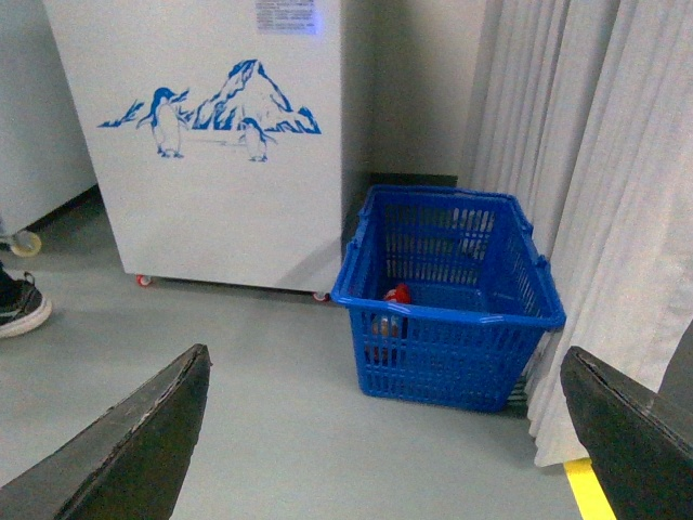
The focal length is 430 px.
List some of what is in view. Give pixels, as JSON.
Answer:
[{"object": "yellow strip", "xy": [590, 489]}, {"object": "blue mesh basket", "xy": [449, 341]}]

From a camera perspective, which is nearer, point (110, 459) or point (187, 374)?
point (110, 459)

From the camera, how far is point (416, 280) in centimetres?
105.5

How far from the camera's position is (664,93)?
1.383 feet

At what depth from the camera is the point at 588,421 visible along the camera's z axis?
0.09 meters

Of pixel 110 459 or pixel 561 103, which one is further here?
pixel 561 103

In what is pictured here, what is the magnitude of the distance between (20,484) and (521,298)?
2.609ft

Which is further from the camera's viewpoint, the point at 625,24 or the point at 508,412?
the point at 508,412

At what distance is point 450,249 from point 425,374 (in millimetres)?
359

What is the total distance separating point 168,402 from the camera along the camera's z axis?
0.08m

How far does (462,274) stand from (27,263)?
113.5cm

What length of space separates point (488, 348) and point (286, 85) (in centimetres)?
56.3

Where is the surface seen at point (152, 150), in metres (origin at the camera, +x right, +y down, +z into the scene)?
(-0.394, -0.233, 0.866)

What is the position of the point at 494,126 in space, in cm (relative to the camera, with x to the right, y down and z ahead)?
(35.9, -33.8, 104.6)

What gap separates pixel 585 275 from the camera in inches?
21.74

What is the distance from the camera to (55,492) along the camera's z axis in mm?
61

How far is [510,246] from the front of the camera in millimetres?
857

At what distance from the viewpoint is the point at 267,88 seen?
762mm
